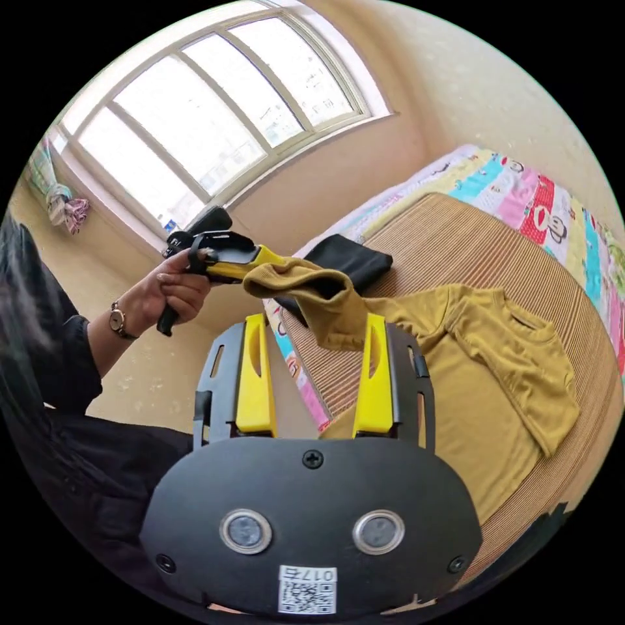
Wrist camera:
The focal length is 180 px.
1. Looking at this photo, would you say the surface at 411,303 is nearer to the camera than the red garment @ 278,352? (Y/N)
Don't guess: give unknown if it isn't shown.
unknown
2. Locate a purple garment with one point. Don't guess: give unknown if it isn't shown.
unknown
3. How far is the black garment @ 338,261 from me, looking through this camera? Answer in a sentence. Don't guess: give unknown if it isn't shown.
The black garment @ 338,261 is at a depth of 51.5 cm.
